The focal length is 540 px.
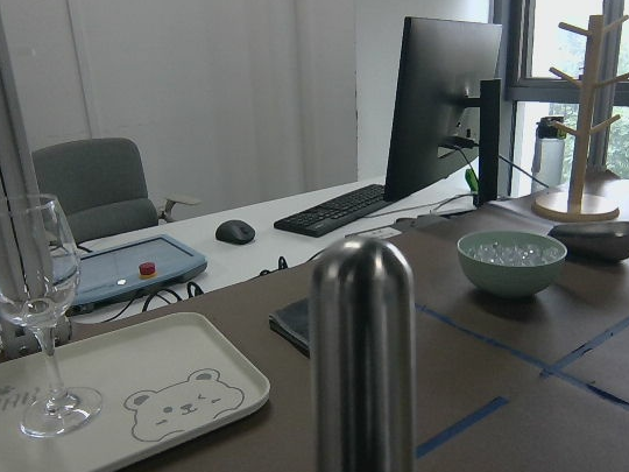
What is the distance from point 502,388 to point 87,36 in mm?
2270

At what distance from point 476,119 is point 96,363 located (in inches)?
39.31

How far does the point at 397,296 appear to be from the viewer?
0.337 feet

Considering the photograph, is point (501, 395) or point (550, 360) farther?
point (550, 360)

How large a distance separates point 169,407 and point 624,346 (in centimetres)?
46.9

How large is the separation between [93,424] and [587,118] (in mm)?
915

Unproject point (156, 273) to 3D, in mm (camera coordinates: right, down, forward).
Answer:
(-297, 70, 1028)

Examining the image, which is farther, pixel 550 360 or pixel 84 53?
pixel 84 53

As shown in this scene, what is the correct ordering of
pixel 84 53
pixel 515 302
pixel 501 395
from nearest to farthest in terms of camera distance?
pixel 501 395 < pixel 515 302 < pixel 84 53

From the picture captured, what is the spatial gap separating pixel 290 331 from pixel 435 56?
0.635m

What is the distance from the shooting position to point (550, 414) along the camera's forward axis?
1.537ft

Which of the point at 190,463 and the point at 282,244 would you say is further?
the point at 282,244

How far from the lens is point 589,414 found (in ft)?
1.529

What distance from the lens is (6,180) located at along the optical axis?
0.561m

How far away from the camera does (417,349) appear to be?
0.580 meters

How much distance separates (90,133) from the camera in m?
2.325

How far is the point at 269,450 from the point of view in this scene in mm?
443

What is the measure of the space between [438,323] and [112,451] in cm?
37.1

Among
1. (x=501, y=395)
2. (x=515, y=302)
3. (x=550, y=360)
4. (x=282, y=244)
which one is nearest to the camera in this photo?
(x=501, y=395)

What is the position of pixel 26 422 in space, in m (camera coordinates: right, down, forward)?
(-0.257, 0.166, 0.486)

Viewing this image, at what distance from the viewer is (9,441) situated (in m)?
0.468

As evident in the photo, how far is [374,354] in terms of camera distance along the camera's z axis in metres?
0.100

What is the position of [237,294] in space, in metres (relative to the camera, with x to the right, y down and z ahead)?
(-0.105, 0.079, 0.739)
